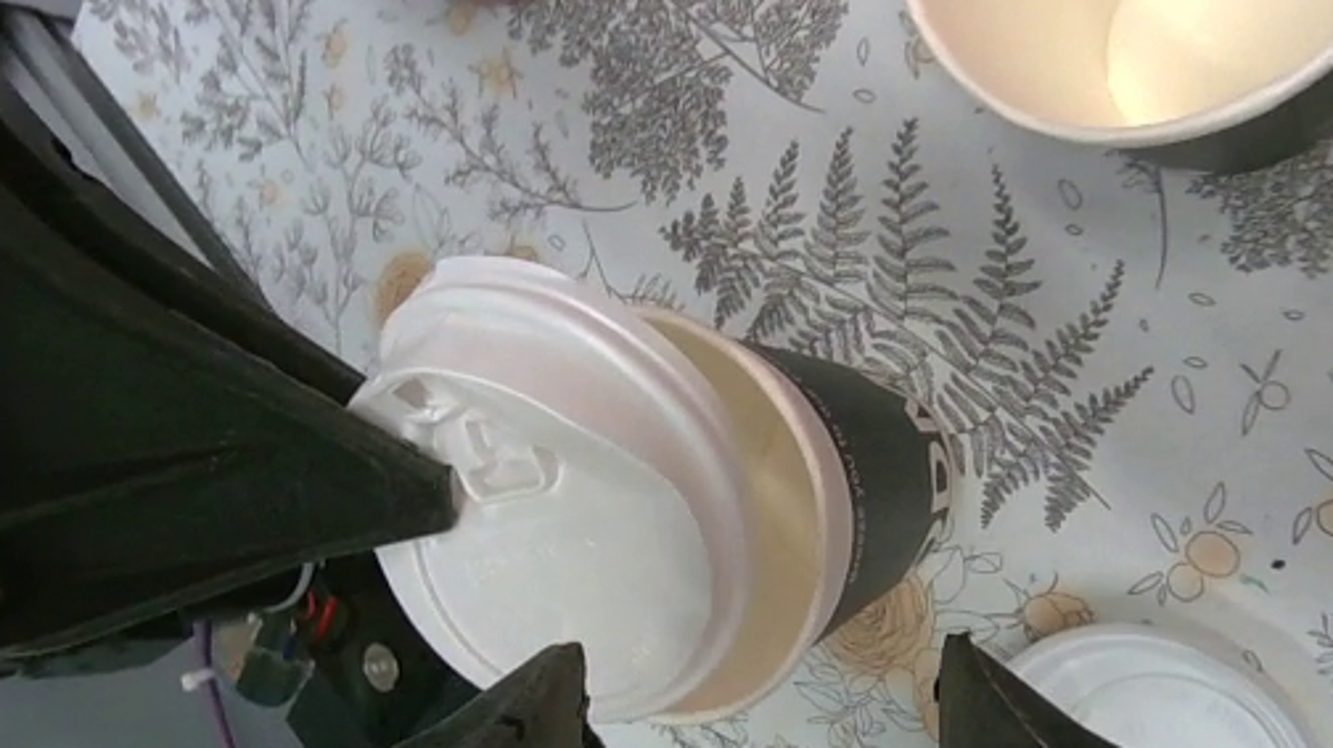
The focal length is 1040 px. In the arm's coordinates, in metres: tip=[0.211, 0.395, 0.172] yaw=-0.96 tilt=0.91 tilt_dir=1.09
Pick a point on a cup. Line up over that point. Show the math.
Cup: at (1172, 25)
Going straight down, the gripper lands at: (1060, 555)
Error right in the image ≈ 0.027 m
Error up in the image ≈ 0.130 m
Image right, in the arm's axes = (cos(yaw), sin(yaw)) = (cos(-0.96), sin(-0.96)) = (0.574, -0.819)
Image up, in the arm's axes = (-sin(yaw), cos(yaw)) = (0.819, 0.574)
Move = error right · image right + error up · image up = 0.027 · (0.574, -0.819) + 0.130 · (0.819, 0.574) = (0.122, 0.053) m
New position = tip + move = (0.211, 0.395) + (0.122, 0.053) = (0.333, 0.448) m
Distance to move = √(0.122² + 0.053²) = 0.133 m
Lined up already (within 0.02 m)? 0.133 ≥ 0.02, so no
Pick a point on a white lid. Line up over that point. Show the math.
White lid: at (1143, 691)
Going straight down, the gripper lands at: (1060, 555)
Error right in the image ≈ 0.024 m
Error up in the image ≈ -0.033 m
Image right, in the arm's axes = (cos(yaw), sin(yaw)) = (cos(-0.96), sin(-0.96)) = (0.574, -0.819)
Image up, in the arm's axes = (-sin(yaw), cos(yaw)) = (0.819, 0.574)
Move = error right · image right + error up · image up = 0.024 · (0.574, -0.819) + (-0.033) · (0.819, 0.574) = (-0.013, -0.039) m
New position = tip + move = (0.211, 0.395) + (-0.013, -0.039) = (0.198, 0.356) m
Distance to move = √((-0.013)² + (-0.039)²) = 0.041 m
Lined up already (within 0.02 m)? 0.041 ≥ 0.02, so no
